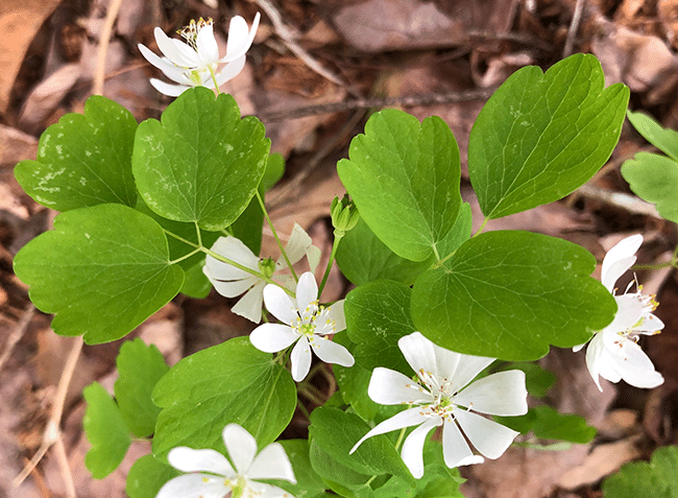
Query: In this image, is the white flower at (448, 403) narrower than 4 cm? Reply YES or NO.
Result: YES.
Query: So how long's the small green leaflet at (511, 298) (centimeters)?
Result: close to 2.2 cm
